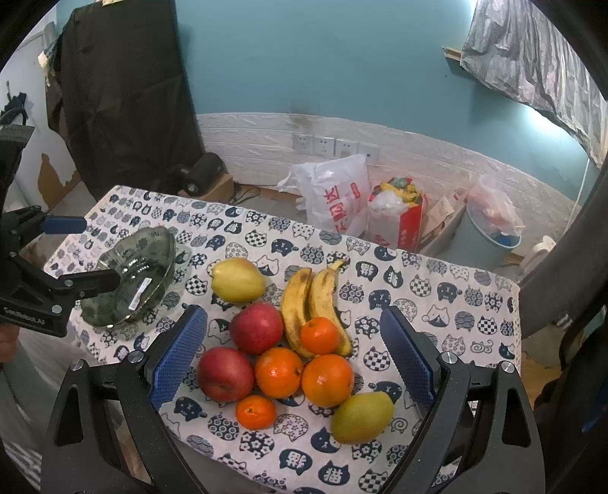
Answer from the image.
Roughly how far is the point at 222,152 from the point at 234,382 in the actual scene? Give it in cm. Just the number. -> 106.1
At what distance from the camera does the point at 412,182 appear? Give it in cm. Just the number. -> 71.4
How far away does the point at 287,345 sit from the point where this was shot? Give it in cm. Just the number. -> 31.1
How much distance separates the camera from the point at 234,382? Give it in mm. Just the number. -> 221
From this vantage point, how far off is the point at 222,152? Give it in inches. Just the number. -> 41.1
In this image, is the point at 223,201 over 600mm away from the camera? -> yes
